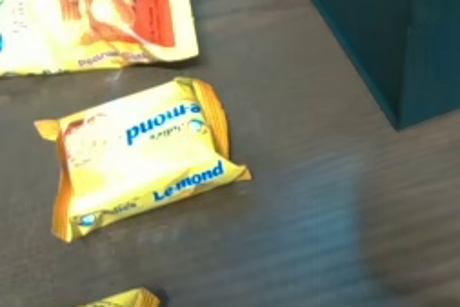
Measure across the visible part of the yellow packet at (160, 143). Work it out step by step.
Physical span ≈ 7.2 cm
Edges: (60, 179), (226, 121)
Span in pixels = √((226 - 60)² + (179 - 121)²) = 176 px
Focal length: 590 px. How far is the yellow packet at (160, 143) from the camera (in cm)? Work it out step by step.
Distance from the camera = focal length · physical span / span in pixels = 590 · 7.2 / 176 = 24.1 cm
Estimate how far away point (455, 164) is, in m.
0.25
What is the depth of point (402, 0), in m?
0.21
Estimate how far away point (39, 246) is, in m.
0.24
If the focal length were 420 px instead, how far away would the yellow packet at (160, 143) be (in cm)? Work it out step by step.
Distance from the camera = focal length · physical span / span in pixels = 420 · 7.2 / 176 = 17.2 cm
